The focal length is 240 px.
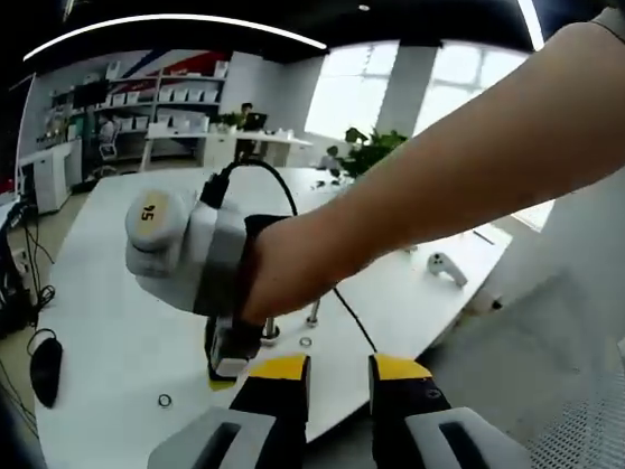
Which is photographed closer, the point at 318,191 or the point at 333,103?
the point at 318,191

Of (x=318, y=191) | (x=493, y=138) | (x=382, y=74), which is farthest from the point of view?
(x=382, y=74)

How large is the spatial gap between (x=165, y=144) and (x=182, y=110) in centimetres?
99.6

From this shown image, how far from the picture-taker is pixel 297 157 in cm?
317.3

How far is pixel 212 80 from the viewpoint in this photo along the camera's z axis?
14.273 feet

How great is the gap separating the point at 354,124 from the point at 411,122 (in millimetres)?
1156

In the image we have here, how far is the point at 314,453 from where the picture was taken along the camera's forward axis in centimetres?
18.0

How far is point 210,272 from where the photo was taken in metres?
0.12

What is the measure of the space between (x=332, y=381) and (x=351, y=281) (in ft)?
0.81

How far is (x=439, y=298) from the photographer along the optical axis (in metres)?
0.49

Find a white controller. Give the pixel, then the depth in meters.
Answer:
(448, 266), 0.575 meters

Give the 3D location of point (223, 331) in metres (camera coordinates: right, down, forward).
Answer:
(-0.062, 0.065, 0.145)

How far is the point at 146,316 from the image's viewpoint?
11.62 inches

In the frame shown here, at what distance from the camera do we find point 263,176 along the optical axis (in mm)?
1121

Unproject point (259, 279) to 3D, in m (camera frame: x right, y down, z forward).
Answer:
(-0.033, 0.027, 0.141)

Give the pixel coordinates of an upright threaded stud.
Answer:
[314, 311]

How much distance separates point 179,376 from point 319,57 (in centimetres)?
564.9

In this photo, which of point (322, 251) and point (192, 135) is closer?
point (322, 251)

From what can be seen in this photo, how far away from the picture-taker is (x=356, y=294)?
45.5 cm
